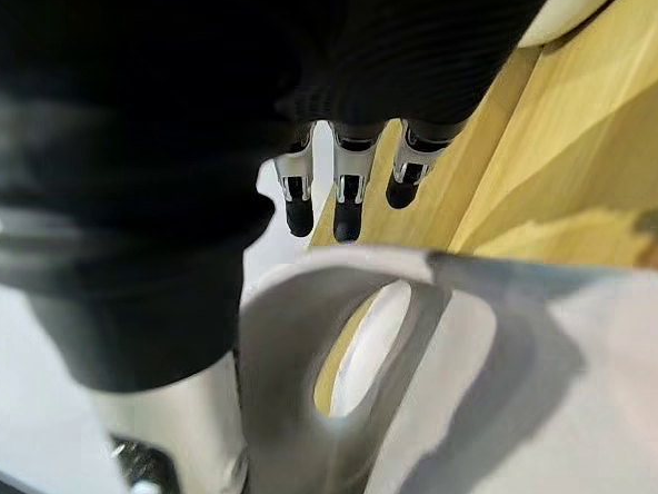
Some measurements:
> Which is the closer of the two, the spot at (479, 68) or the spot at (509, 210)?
spot at (479, 68)
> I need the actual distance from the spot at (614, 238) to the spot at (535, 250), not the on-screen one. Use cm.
2.6
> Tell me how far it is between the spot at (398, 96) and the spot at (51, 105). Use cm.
5.6
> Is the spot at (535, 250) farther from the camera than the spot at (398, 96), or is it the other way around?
spot at (535, 250)
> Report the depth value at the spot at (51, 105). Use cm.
3.6
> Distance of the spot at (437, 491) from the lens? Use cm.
7.4
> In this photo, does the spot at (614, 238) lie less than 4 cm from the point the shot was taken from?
Nope
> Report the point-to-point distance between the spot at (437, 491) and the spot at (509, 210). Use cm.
9.3
